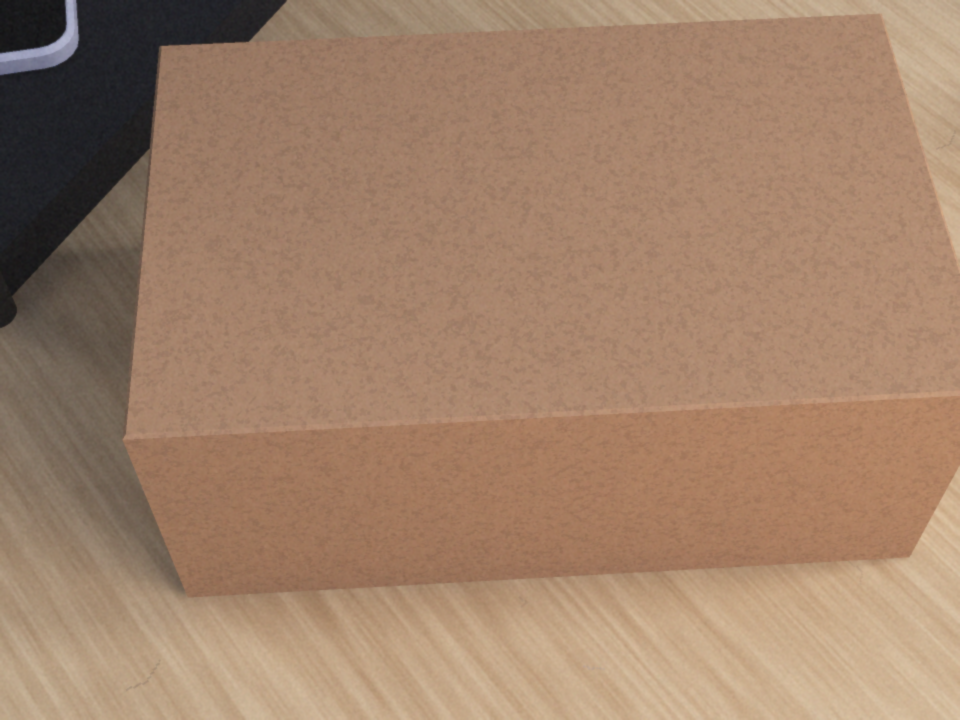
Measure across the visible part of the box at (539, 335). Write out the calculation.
Real span ≈ 13.6 cm
Edge pixels: (526, 30), (551, 576)
Apparent span = √((551 - 526)² + (576 - 30)²) = 547 px
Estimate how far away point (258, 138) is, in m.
0.340
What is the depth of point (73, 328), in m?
0.406
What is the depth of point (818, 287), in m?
0.315
